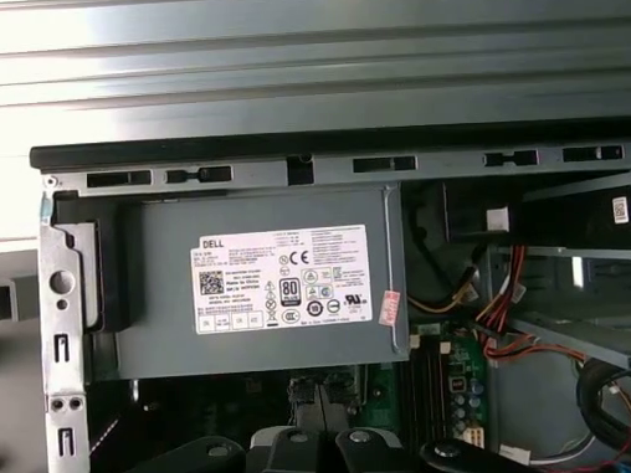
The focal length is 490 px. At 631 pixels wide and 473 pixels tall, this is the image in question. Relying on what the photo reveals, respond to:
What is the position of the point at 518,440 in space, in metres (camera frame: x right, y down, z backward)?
(0.152, 0.152, -0.377)

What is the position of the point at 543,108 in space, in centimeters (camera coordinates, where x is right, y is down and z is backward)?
(17.6, -9.9, -38.8)

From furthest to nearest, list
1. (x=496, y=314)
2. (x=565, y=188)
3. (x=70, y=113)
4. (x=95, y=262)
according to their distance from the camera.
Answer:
(x=70, y=113)
(x=496, y=314)
(x=565, y=188)
(x=95, y=262)

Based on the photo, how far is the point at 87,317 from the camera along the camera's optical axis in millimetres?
194

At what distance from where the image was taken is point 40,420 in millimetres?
350

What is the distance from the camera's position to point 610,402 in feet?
1.171

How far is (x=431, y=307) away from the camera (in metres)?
0.333

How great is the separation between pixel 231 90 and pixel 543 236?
0.784 feet

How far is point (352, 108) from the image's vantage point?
0.375 meters

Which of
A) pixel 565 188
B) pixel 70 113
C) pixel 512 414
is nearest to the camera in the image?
pixel 565 188

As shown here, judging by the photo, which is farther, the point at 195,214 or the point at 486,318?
the point at 486,318

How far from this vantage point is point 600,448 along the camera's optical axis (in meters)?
0.366

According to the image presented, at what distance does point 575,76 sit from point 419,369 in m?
0.257

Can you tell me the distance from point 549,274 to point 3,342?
1.339 ft

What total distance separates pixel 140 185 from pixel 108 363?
0.078m

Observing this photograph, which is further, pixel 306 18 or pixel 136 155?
pixel 306 18

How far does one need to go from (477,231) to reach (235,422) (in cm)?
22.1

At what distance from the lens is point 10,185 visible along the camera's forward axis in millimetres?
354

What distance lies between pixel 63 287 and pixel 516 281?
0.873 feet

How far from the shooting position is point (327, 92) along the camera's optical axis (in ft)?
1.226

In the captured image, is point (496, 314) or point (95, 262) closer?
point (95, 262)

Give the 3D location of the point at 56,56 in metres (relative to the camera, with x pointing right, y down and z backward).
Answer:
(-0.196, -0.137, -0.357)

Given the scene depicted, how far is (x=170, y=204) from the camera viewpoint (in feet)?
0.688
